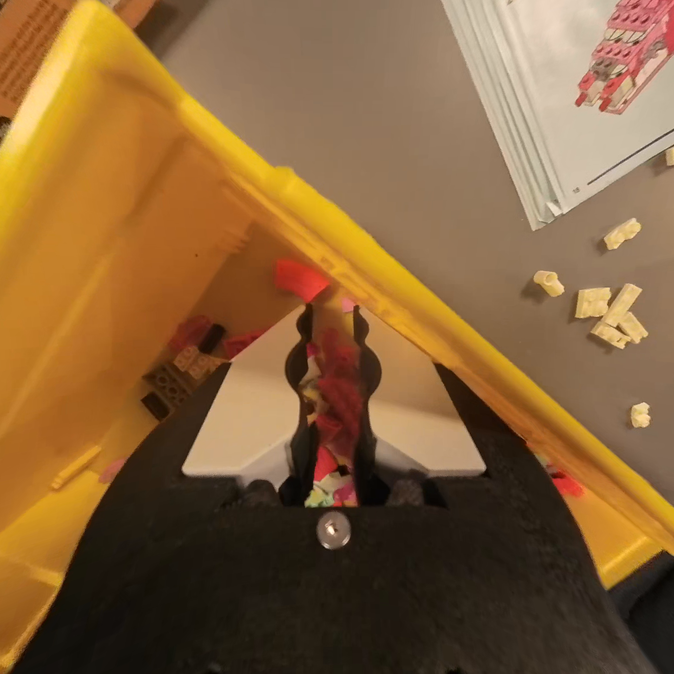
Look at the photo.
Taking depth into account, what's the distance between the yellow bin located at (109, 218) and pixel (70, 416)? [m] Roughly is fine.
roughly 0.10 m

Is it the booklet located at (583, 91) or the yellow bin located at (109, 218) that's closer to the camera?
Looks like the yellow bin.

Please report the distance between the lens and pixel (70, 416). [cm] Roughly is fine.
I'd estimate 12 cm.

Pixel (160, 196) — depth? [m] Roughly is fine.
Looks like 0.08 m.

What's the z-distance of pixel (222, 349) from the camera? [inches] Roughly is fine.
It's roughly 6 in from the lens.

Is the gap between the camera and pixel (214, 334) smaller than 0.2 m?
Yep.

